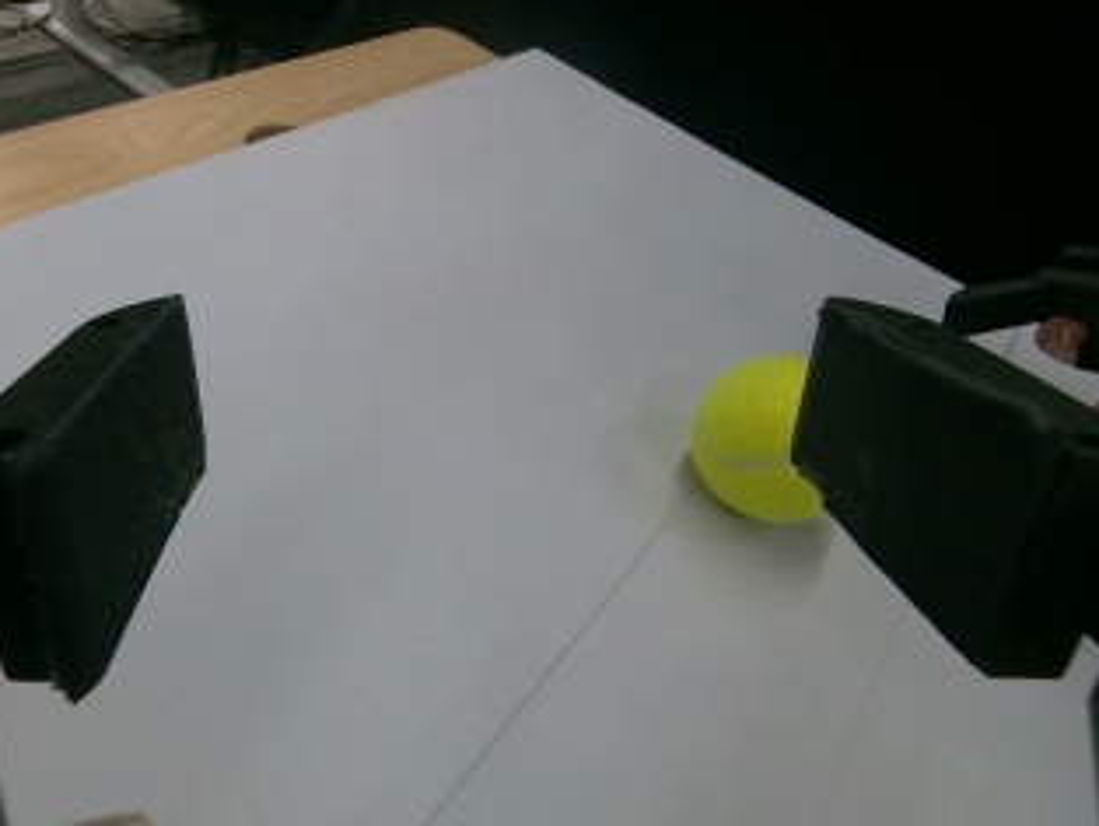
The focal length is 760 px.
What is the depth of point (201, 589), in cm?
24.4
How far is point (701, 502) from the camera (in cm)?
31.9
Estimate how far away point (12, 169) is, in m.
0.403
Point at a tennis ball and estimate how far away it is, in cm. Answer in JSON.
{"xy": [747, 411], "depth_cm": 28.3}
